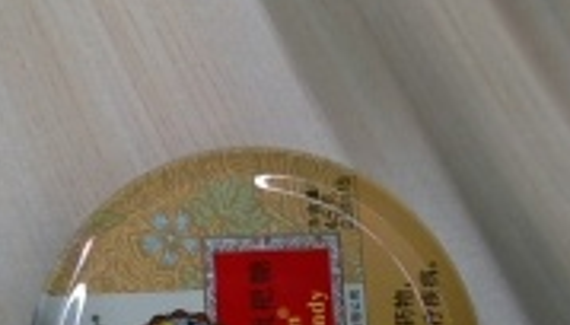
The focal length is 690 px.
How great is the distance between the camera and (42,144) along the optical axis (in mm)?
128

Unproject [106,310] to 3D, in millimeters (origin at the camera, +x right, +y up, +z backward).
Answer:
(-27, -22, -100)

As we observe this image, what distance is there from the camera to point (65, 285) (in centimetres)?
10.0

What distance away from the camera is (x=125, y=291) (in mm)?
102

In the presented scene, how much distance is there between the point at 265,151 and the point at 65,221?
0.04 meters

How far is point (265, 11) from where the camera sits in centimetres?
14.2

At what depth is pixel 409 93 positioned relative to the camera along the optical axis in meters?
0.14

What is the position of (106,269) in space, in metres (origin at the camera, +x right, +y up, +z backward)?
(-0.027, -0.016, -0.102)

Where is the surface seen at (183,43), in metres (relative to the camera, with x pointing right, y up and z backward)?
(-0.020, 0.023, -0.138)

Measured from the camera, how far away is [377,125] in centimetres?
14.0

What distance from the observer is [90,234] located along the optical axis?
0.10m

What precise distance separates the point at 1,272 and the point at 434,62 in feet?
0.31

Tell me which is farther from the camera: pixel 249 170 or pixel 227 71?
pixel 227 71

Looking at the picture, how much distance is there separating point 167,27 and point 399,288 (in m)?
0.07

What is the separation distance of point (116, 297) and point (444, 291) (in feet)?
0.17

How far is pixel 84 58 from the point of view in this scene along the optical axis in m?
0.13

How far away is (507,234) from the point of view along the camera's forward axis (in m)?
0.14

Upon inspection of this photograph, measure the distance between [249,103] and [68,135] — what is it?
0.117 feet

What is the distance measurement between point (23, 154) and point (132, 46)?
0.098 feet

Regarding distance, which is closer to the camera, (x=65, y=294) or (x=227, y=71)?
(x=65, y=294)

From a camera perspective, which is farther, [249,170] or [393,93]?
[393,93]
